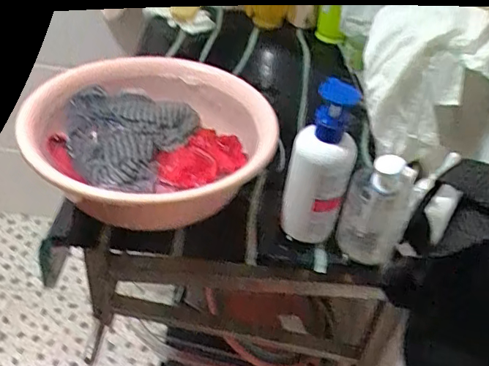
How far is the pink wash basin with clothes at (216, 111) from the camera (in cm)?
66.6
